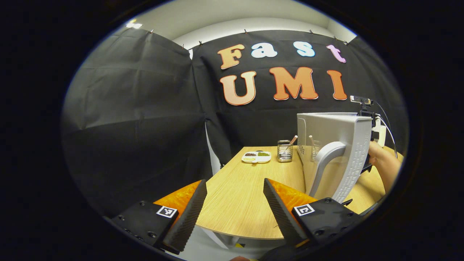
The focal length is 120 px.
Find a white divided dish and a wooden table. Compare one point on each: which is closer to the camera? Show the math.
White divided dish: pixel (256, 157), depth ≈ 64.3 cm
Wooden table: pixel (235, 203), depth ≈ 27.9 cm
Compare the depths: 27.9 < 64.3
Closer: wooden table
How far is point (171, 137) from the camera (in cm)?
71.2
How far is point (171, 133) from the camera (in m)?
0.712
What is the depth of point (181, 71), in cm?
85.4
